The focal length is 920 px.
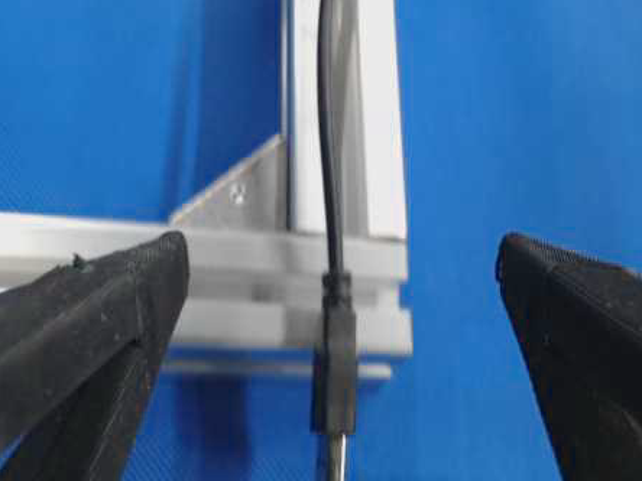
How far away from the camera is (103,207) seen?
0.820 ft

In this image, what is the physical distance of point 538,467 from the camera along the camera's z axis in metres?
0.246

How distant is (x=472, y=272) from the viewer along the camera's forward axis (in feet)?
0.875

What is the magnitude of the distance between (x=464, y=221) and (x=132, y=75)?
0.351 ft

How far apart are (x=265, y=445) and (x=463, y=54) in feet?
0.475

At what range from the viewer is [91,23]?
274 mm

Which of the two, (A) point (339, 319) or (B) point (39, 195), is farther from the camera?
(B) point (39, 195)

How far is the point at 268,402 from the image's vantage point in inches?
9.36

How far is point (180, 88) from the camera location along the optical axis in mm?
271

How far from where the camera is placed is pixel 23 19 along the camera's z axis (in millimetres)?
269

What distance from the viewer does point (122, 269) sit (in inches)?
4.81

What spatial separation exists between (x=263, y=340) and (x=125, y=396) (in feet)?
0.296

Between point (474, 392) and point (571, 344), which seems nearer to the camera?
point (571, 344)

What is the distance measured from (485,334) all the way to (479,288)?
0.014 meters

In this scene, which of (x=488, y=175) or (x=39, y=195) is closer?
(x=39, y=195)

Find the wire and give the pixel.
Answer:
(334, 169)

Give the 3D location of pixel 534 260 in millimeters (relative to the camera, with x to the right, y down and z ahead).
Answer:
(31, 3, 132)

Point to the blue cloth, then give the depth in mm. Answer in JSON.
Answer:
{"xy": [603, 54], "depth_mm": 313}

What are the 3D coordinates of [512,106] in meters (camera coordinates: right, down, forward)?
(0.062, -0.043, 0.295)
